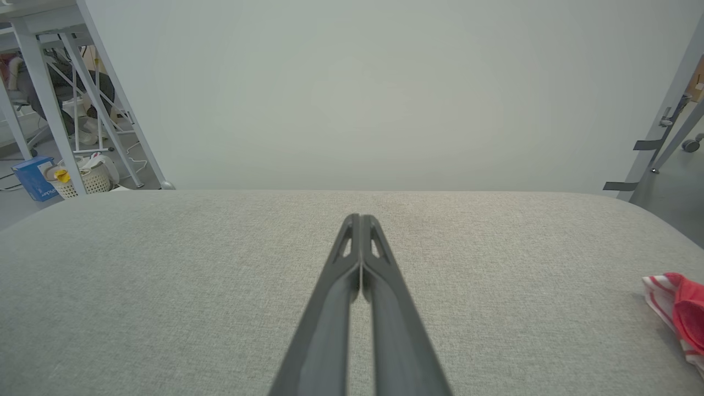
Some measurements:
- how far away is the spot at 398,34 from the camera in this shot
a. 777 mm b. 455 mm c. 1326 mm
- b
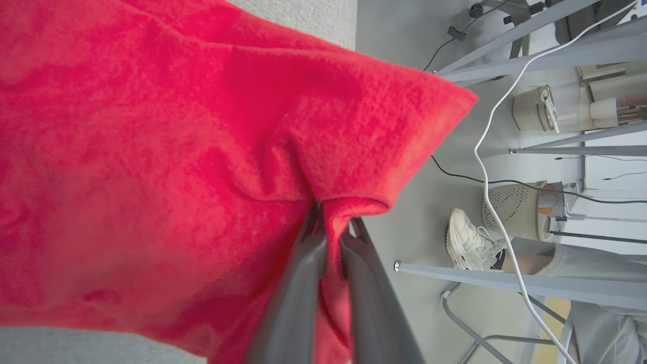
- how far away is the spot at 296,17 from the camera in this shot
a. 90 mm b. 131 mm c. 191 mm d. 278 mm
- c
